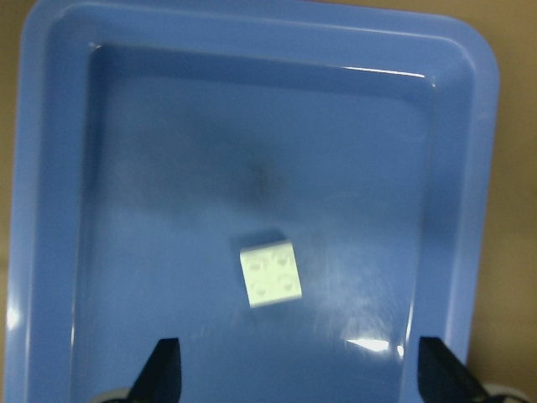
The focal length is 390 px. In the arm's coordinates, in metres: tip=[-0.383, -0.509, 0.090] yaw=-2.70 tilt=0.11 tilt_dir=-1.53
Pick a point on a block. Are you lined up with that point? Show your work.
Block: pixel (271, 273)
Spot straight below the gripper: (287, 299)
Gap right in the picture: about -0.009 m
Gap up in the picture: about 0.015 m
Picture right, in the arm's axes = (cos(yaw), sin(yaw)) = (cos(-2.70), sin(-2.70)) = (-0.904, -0.427)
Picture up, in the arm's axes = (-sin(yaw), cos(yaw)) = (0.427, -0.904)
Move = gap right * picture right + gap up * picture up = -0.009 * (-0.904, -0.427) + 0.015 * (0.427, -0.904) = (0.015, -0.010) m
New position = tip + move = (-0.383, -0.509) + (0.015, -0.010) = (-0.368, -0.519) m
Length of the move = sqrt(0.015^2 + (-0.010)^2) = 0.018 m
Lined up (within 0.02 m)? 0.018 < 0.02, so yes
